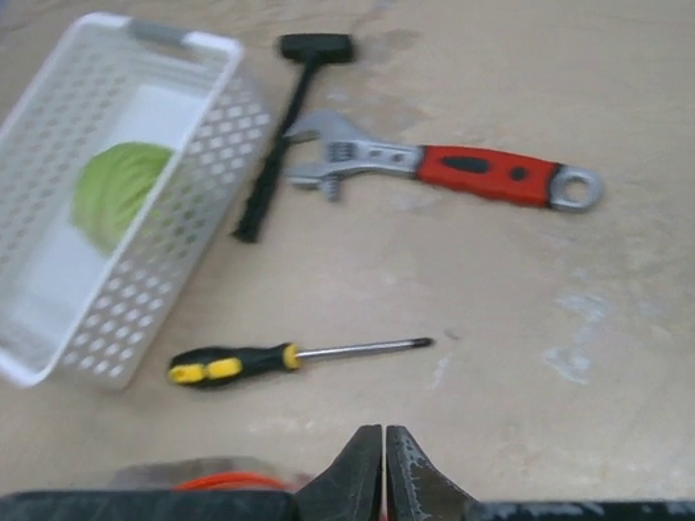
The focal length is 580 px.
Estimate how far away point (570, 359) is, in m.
0.363
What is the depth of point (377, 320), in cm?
41.4
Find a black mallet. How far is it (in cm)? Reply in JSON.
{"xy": [282, 126], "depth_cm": 49.3}
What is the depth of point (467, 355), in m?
0.385
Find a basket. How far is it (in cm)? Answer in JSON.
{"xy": [176, 39], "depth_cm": 47.0}
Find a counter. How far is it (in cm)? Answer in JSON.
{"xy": [678, 284], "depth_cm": 35.6}
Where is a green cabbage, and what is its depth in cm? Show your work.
Position in the image: (122, 191)
Opposite edges: (84, 234), (139, 142)
Apparent span = sqrt((139 - 84)^2 + (234 - 142)^2) = 107 px
True span: about 8.3 cm
Distance from the camera = focal length * true span / apparent span = 580 * 8.3 / 107 = 45.0 cm
